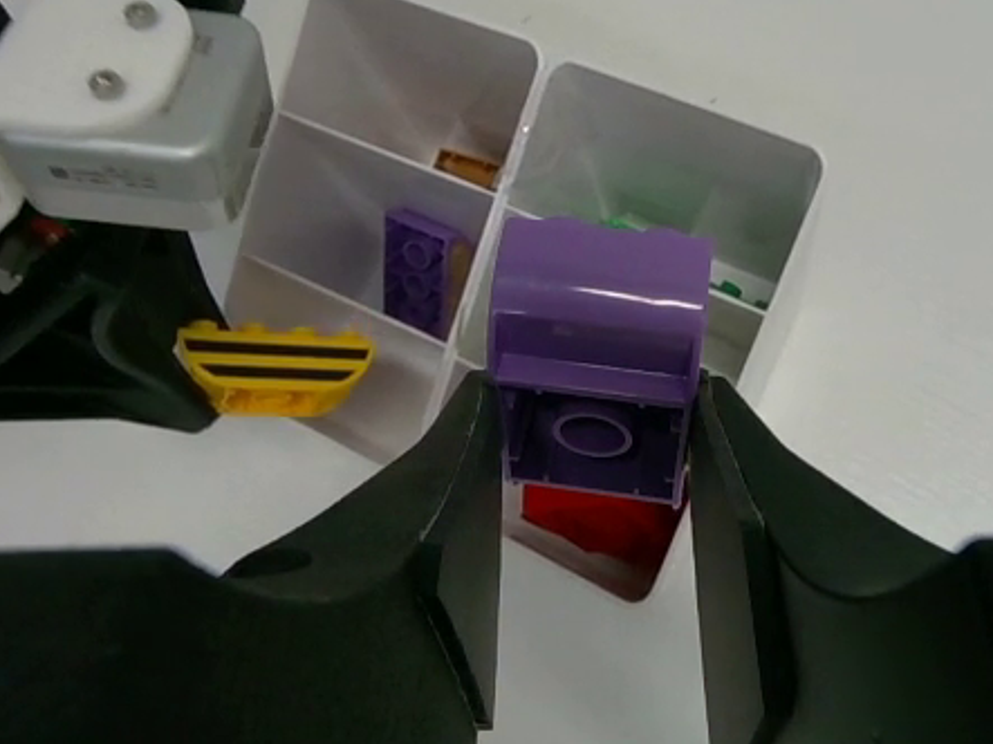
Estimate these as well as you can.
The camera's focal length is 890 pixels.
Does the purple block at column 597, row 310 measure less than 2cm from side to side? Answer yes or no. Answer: No.
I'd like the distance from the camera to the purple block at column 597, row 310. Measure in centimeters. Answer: Around 12.6cm.
